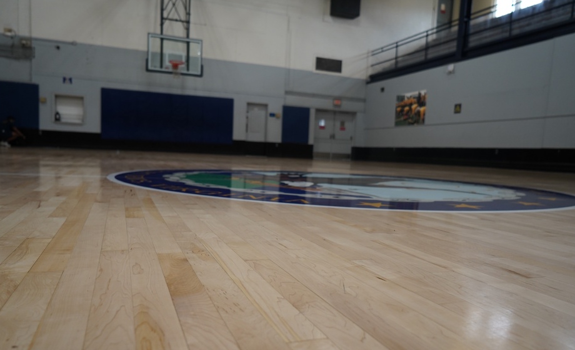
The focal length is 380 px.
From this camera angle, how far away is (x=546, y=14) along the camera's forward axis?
9045 mm

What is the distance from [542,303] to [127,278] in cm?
111

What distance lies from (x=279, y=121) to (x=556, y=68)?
312 inches

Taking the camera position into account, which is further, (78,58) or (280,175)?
(78,58)

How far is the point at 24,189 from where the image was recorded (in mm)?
2707

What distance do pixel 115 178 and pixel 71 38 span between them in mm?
9385

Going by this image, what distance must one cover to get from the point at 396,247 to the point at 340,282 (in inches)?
20.3

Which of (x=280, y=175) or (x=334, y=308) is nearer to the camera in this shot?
(x=334, y=308)

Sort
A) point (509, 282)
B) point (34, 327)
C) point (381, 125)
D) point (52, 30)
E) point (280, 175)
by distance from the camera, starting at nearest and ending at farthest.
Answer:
point (34, 327)
point (509, 282)
point (280, 175)
point (52, 30)
point (381, 125)

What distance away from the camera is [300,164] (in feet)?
28.1

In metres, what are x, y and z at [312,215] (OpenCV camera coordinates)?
(0.14, 0.23, 2.20)

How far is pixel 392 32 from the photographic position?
45.8 ft

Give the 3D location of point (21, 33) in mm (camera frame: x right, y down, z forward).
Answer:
(-7356, -3907, 10608)

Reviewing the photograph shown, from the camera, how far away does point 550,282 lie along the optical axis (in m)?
1.17

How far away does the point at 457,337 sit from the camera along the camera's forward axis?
797 millimetres

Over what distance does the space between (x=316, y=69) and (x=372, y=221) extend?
1200cm

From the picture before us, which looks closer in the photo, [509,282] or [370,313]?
[370,313]

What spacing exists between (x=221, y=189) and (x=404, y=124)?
10125 mm

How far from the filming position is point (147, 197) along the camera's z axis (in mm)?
2592

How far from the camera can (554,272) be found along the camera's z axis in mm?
1270

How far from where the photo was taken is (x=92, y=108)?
11410 mm

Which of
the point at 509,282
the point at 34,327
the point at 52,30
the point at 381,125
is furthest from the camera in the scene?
the point at 381,125

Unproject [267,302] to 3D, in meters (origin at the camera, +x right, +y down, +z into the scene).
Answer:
(-0.05, 0.31, 0.93)
